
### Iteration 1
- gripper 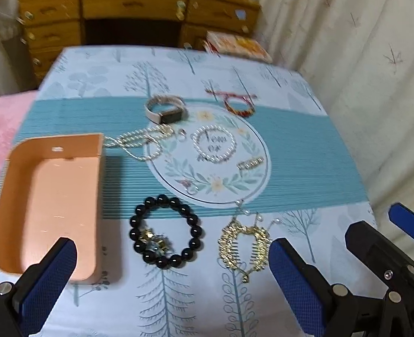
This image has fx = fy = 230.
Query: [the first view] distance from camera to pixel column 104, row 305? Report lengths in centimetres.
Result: Around 19.4 centimeters.
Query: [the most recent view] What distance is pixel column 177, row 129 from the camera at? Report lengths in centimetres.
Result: Around 36.0 centimeters.

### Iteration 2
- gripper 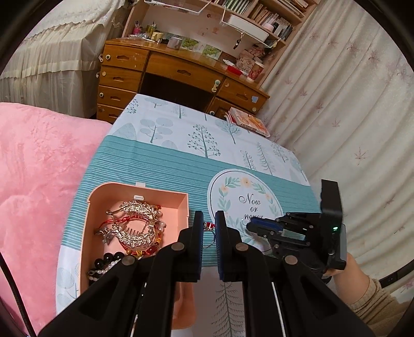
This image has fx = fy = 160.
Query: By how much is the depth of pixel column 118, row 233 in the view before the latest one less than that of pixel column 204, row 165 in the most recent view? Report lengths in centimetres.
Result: 9.5 centimeters.
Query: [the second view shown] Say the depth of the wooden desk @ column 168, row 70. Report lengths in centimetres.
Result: Around 80.5 centimeters.
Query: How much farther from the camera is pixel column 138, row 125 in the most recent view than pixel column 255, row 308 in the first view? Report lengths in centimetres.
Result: 9.6 centimeters.
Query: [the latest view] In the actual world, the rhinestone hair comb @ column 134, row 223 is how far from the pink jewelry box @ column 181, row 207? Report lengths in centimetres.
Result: Around 7.3 centimeters.
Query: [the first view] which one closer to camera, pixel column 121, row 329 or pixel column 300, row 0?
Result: Pixel column 121, row 329.
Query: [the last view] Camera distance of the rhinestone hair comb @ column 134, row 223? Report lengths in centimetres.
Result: Around 20.4 centimeters.
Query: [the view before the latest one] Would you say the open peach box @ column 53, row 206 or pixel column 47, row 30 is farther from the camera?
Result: Pixel column 47, row 30.
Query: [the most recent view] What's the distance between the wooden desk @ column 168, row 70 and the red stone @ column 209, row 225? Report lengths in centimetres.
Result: Around 94.4 centimeters.
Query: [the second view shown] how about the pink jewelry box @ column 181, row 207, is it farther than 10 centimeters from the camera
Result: Yes.
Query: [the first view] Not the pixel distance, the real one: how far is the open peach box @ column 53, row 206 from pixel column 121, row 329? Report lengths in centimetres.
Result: Around 17.1 centimeters.
